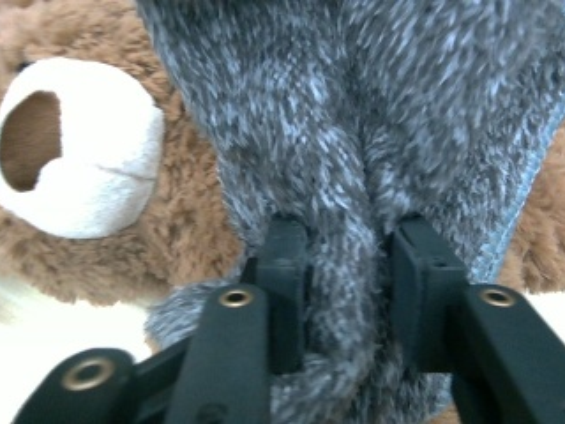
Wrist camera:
Depth comparison of the grey knitted garment seen at 362,113 and the surface at 138,113: the farther is the surface at 138,113.
The estimated depth of the surface at 431,25 from the camera is 3 inches.
The distance between the lens and the surface at 131,174 is 6 inches.
In this photo, of the surface at 122,179 and the surface at 406,92, the more distant one is the surface at 122,179.
Straight-line distance, the surface at 122,179 to the grey knitted garment seen at 362,113: 4 inches.
